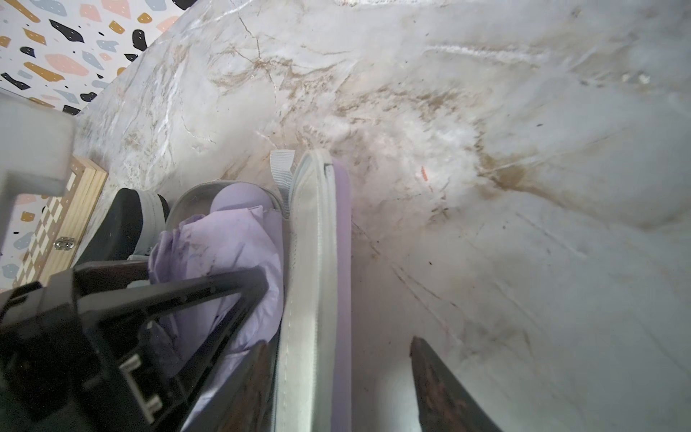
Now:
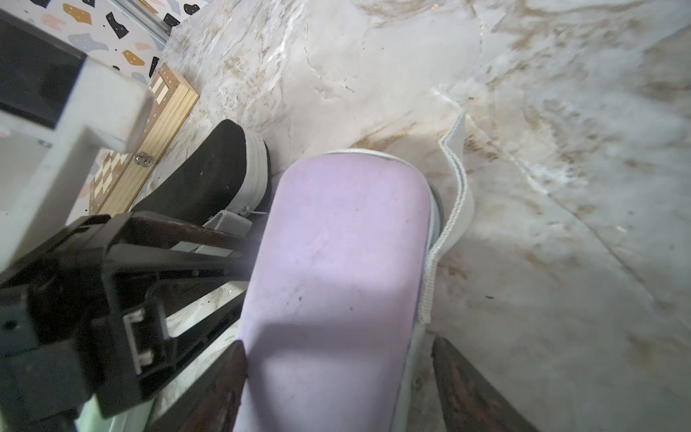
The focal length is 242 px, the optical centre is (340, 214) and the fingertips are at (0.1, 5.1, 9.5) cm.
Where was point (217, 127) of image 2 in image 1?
[116, 197]
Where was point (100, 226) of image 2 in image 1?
[39, 290]
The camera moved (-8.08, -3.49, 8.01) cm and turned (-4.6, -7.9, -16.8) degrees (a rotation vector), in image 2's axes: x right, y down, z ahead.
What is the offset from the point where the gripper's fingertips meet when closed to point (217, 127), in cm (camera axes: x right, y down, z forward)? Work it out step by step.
Match in image 1: (116, 197)
Lens distortion: small
Corrected for the turn = (116, 197) rotated by (4.6, 7.9, 16.8) degrees = (183, 126)
Shift in x = 183 - 217 = -34 px
Pixels from centre = 183 - 340 = -157 px
Depth = (focal length · move right - pixels from centre · move ahead) / shift = (242 · (-8.08) - (-157) · 8.01) / (-34) = (-1955.36 - (-1257.57)) / (-34) = -697.79 / (-34) = 20.5 cm
Right of the camera ≈ -10.4 cm
Down from the camera ≈ -6.8 cm
From the fingertips = (right, down, depth) - fingertips = (-10.4, -6.8, 20.5) - (0.1, 5.1, 9.5) = (-10.5, -11.9, 11.0) cm
Would closing now pinch that exact spot? no
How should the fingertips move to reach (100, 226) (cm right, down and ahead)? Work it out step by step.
Match in image 1: (39, 290)
Lens distortion: small, but non-square pixels can throw off triangulation
Depth ≈ 12.4 cm
Right of the camera = (x - centre x) · depth / focal length = (100 - 340) · 12.4 / 242 = -12.3 cm
Down from the camera = (y - centre y) · depth / focal length = (226 - 214) · 12.4 / 242 = 0.6 cm
From the fingertips = (right, down, depth) - fingertips = (-12.3, 0.6, 12.4) - (0.1, 5.1, 9.5) = (-12.4, -4.5, 2.9) cm
Would closing now pinch that exact spot? no
